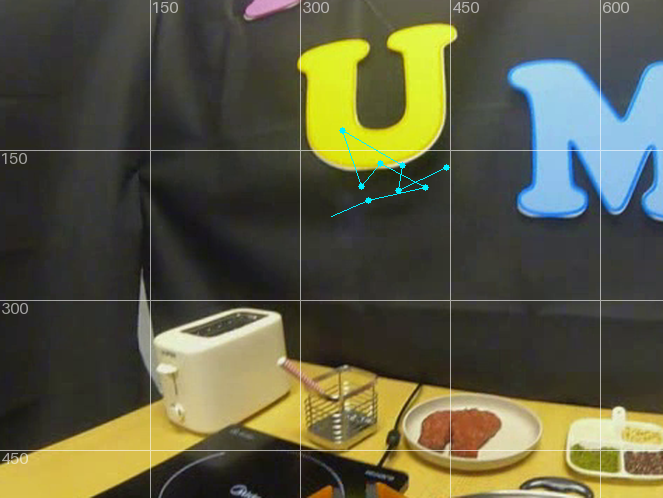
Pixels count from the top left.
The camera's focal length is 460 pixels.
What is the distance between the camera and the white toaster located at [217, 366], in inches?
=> 24.1
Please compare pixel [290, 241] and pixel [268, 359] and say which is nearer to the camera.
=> pixel [268, 359]
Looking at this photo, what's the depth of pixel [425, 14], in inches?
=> 29.8
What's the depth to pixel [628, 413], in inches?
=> 22.9
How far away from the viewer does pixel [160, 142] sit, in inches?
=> 39.3
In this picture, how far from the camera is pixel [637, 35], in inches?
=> 21.8
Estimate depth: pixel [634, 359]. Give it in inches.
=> 23.3
